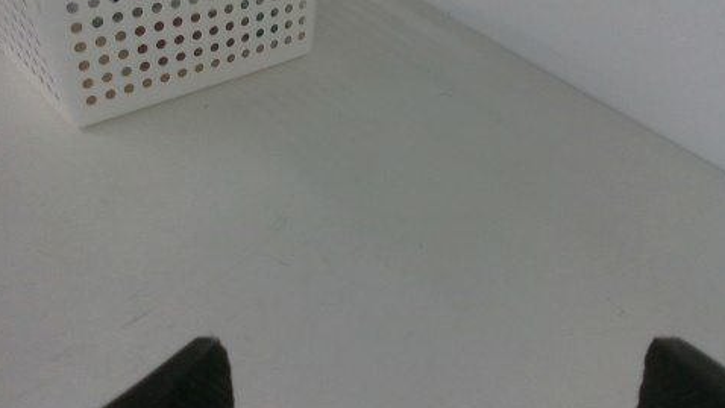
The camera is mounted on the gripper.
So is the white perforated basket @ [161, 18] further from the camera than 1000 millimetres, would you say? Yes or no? No
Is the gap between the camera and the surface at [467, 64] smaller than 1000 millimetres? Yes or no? Yes
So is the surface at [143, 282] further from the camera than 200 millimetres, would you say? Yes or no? Yes
